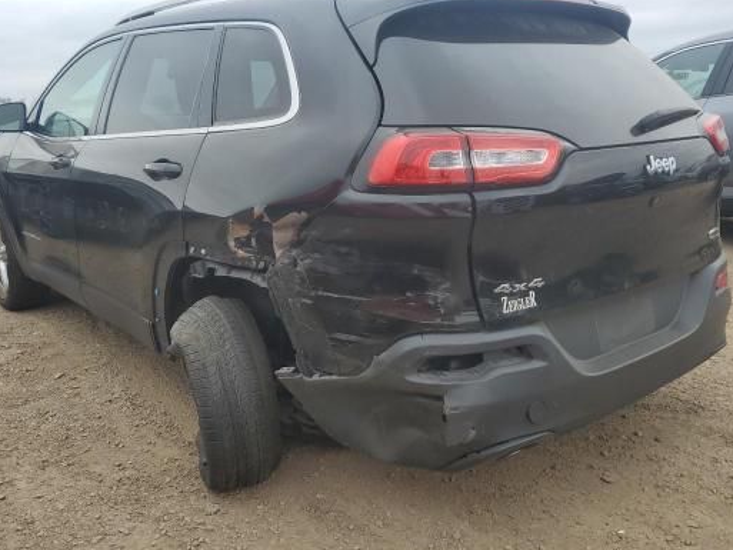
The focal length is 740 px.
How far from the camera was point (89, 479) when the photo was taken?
282cm

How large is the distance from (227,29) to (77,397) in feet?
6.21

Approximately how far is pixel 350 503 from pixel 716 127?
74.6 inches

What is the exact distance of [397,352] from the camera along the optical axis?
2.03 m

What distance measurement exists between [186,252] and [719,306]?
1917mm

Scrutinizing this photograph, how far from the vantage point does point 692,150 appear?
2480mm

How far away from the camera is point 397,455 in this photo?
215cm

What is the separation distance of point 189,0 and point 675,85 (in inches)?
83.4

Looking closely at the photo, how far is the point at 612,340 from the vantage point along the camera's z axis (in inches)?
91.7

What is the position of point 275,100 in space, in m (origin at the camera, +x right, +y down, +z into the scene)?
(-0.30, -0.57, 2.42)

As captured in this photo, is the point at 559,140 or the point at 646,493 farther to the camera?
the point at 646,493

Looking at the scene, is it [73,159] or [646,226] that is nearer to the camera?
[646,226]

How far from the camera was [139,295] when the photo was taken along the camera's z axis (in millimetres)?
3114

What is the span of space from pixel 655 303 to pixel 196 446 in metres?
1.85

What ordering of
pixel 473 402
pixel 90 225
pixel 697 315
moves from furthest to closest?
1. pixel 90 225
2. pixel 697 315
3. pixel 473 402

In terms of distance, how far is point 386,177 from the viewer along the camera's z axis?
6.56 ft

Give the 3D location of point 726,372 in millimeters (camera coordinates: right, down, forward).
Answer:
(1698, 458, 3528)

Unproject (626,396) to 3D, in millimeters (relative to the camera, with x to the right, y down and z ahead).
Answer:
(819, 382, 2355)

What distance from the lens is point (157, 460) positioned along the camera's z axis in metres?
2.95

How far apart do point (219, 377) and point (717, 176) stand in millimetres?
1857

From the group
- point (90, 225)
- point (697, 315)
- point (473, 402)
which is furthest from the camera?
point (90, 225)

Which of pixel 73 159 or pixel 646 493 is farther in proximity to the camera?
pixel 73 159

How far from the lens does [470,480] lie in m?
2.72
